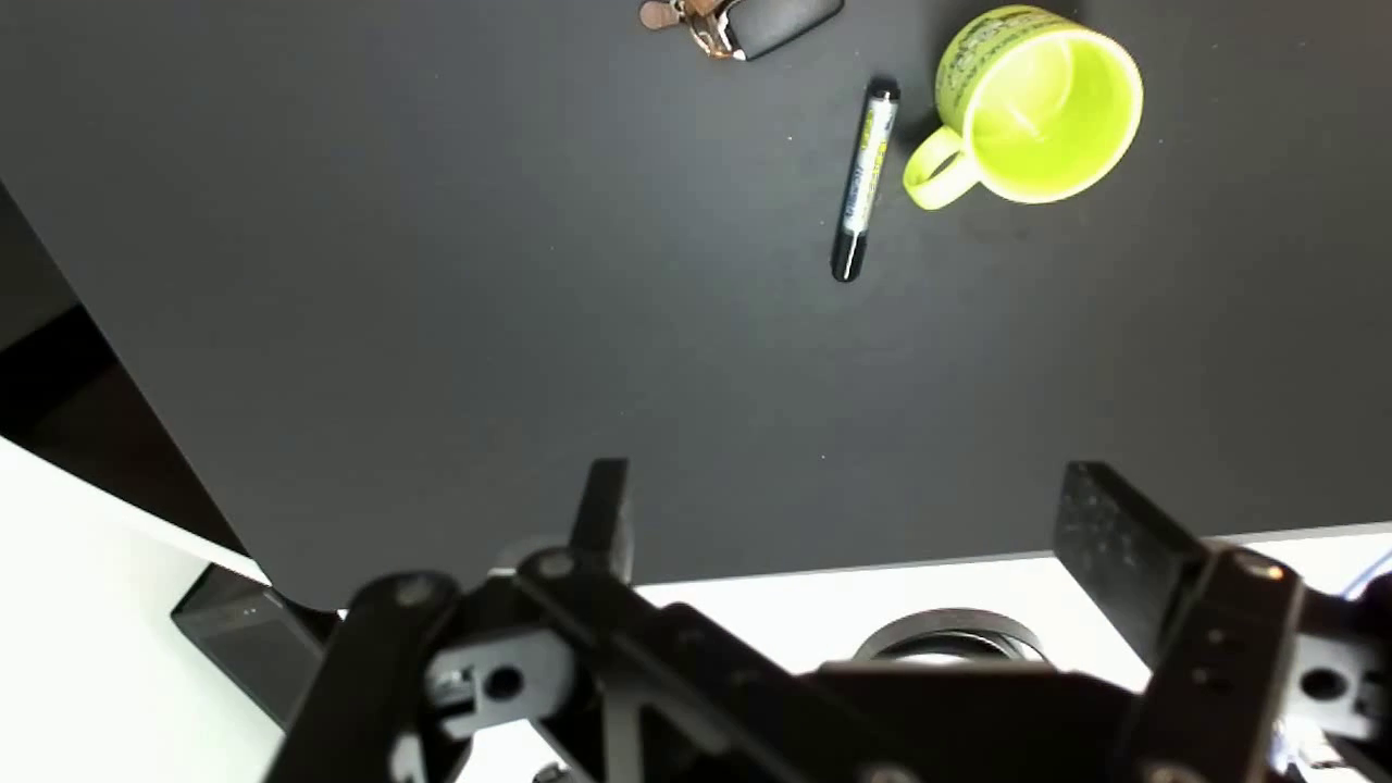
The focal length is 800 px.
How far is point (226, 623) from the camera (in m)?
1.007
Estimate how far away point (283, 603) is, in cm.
98.1
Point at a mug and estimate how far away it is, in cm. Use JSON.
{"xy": [1036, 88], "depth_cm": 48.0}
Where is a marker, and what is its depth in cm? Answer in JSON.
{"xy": [882, 96], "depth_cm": 48.0}
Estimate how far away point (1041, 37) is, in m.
0.388
